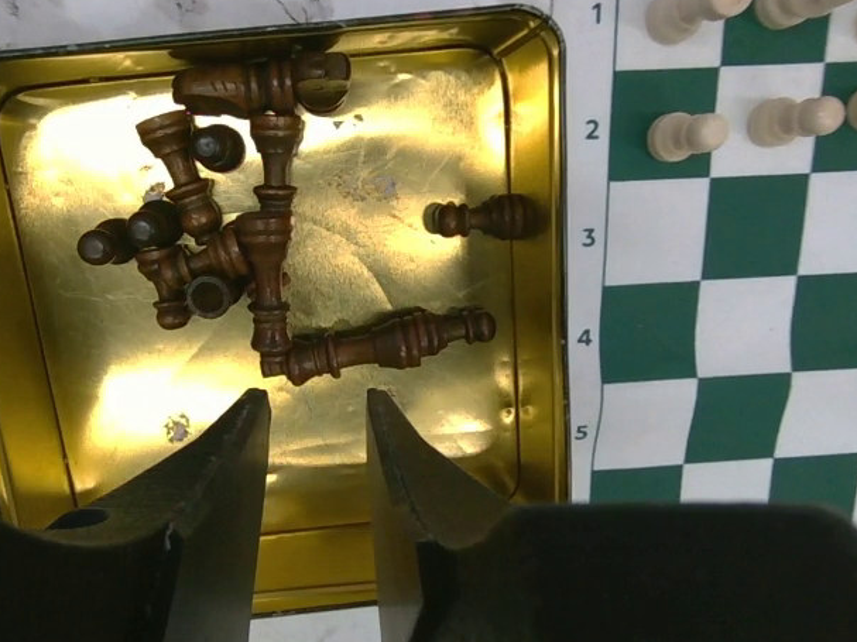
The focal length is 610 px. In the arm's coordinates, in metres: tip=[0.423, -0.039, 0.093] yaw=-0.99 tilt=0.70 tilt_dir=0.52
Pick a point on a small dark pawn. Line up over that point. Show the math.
Small dark pawn: at (218, 141)
Spot straight below the gripper: (313, 348)
Offset right in the picture ~ -0.027 m
Offset up in the picture ~ 0.066 m
Picture right, in the arm's axes = (cos(yaw), sin(yaw)) = (cos(-0.99), sin(-0.99)) = (0.549, -0.836)
Picture up, in the arm's axes = (-sin(yaw), cos(yaw)) = (0.836, 0.549)
Move = offset right * picture right + offset up * picture up = -0.027 * (0.549, -0.836) + 0.066 * (0.836, 0.549) = (0.040, 0.059) m
Target = tip + move = (0.423, -0.039) + (0.040, 0.059) = (0.463, 0.020) m
Length of the move = sqrt(0.040**2 + 0.059**2) = 0.071 m
Lined up before moving (within 0.02 m)? 0.071 >= 0.02, so no
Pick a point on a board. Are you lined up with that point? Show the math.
Board: at (753, 253)
Spot straight below the gripper: (313, 348)
Offset right in the picture ~ 0.162 m
Offset up in the picture ~ 0.031 m
Picture right, in the arm's axes = (cos(yaw), sin(yaw)) = (cos(-0.99), sin(-0.99)) = (0.549, -0.836)
Picture up, in the arm's axes = (-sin(yaw), cos(yaw)) = (0.836, 0.549)
Move = offset right * picture right + offset up * picture up = 0.162 * (0.549, -0.836) + 0.031 * (0.836, 0.549) = (0.115, -0.118) m
Target = tip + move = (0.423, -0.039) + (0.115, -0.118) = (0.538, -0.157) m
Length of the move = sqrt(0.115**2 + (-0.118)**2) = 0.165 m
Lined up (within 0.02 m)? 0.165 >= 0.02, so no
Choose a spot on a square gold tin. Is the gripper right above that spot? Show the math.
Square gold tin: at (96, 388)
Spot straight below the gripper: (313, 348)
Offset right in the picture ~ -0.078 m
Offset up in the picture ~ -0.017 m
Picture right, in the arm's axes = (cos(yaw), sin(yaw)) = (cos(-0.99), sin(-0.99)) = (0.549, -0.836)
Picture up, in the arm's axes = (-sin(yaw), cos(yaw)) = (0.836, 0.549)
Move = offset right * picture right + offset up * picture up = -0.078 * (0.549, -0.836) + (-0.017) * (0.836, 0.549) = (-0.057, 0.056) m
Target = tip + move = (0.423, -0.039) + (-0.057, 0.056) = (0.366, 0.017) m
Length of the move = sqrt((-0.057)**2 + 0.056**2) = 0.080 m
Lined up (within 0.02 m)? 0.080 >= 0.02, so no
